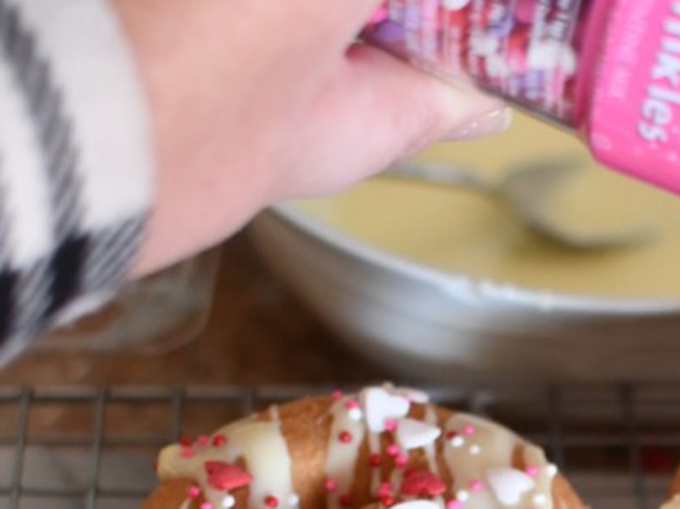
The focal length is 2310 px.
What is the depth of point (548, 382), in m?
0.474
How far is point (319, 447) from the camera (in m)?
0.417
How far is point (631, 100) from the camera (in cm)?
33.4
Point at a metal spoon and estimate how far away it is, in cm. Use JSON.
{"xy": [531, 199], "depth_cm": 49.6}
